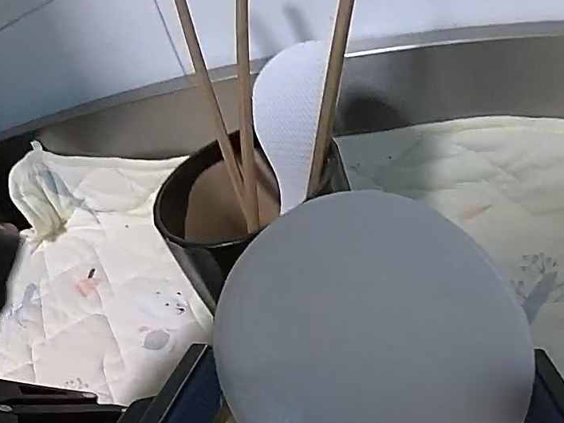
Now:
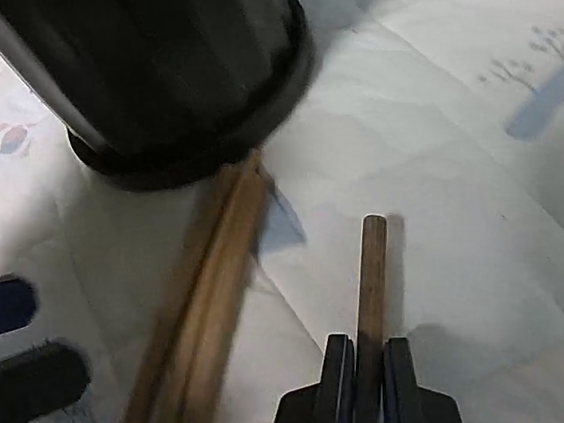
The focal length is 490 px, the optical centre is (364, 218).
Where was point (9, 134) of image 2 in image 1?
[151, 335]
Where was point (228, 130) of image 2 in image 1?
hidden
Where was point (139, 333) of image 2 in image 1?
out of view
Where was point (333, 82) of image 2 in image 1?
hidden
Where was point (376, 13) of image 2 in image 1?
hidden
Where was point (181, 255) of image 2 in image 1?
hidden
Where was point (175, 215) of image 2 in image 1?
hidden
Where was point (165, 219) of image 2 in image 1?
hidden
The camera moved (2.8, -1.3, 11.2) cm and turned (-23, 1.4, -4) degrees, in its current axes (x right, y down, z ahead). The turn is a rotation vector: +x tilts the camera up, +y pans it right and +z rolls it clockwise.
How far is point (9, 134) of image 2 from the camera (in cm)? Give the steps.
Same point in image 1: (151, 335)
Lens distortion: too large to triangulate
Depth: about 21.0 cm
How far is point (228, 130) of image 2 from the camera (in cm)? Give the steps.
Same point in image 1: hidden, so can't triangulate
Depth: about 16.5 cm
